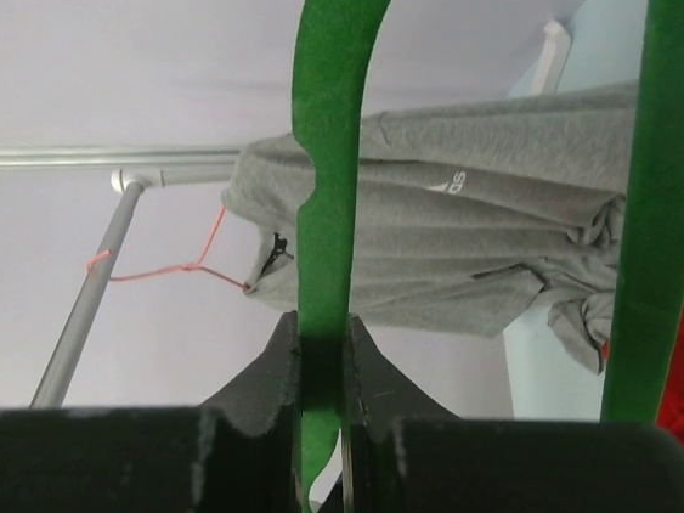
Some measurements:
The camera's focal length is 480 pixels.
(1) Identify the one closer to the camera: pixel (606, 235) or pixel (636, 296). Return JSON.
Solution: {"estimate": "pixel (636, 296)"}
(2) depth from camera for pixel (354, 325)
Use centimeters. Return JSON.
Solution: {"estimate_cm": 13.0}
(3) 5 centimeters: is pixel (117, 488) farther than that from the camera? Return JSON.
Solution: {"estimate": false}
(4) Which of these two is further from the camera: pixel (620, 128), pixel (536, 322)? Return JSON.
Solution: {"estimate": "pixel (536, 322)"}
